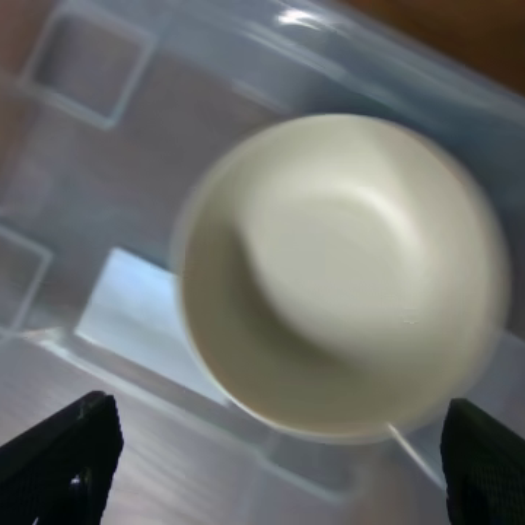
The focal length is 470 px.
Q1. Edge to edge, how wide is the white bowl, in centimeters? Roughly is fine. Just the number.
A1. 18

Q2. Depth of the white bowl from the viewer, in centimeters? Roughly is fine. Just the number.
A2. 31

